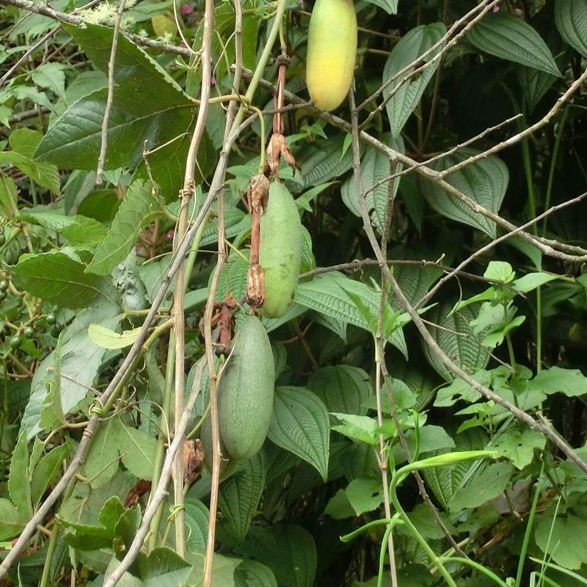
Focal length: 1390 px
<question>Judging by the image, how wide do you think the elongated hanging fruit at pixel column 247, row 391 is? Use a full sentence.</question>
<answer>A grasp on the elongated hanging fruit at pixel column 247, row 391 requires a jaw opening of about 3.3 centimetres.</answer>
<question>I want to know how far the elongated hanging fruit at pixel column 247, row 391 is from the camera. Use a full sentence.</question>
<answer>The z-distance from the camera to the elongated hanging fruit at pixel column 247, row 391 is 85.8 centimetres.</answer>
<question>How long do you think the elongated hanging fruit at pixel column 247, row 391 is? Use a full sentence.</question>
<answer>The physical length of the elongated hanging fruit at pixel column 247, row 391 comes to roughly 8.9 centimetres.</answer>
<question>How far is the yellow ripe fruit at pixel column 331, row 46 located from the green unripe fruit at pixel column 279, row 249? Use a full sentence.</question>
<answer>The distance from the yellow ripe fruit at pixel column 331, row 46 to the green unripe fruit at pixel column 279, row 249 is 17.2 centimetres.</answer>
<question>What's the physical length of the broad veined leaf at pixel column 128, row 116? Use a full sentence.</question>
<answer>The physical length of the broad veined leaf at pixel column 128, row 116 comes to roughly 13.6 centimetres.</answer>
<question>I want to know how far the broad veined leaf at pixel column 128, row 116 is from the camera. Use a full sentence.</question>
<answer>By my estimate, the broad veined leaf at pixel column 128, row 116 is 96.9 centimetres from the camera.</answer>
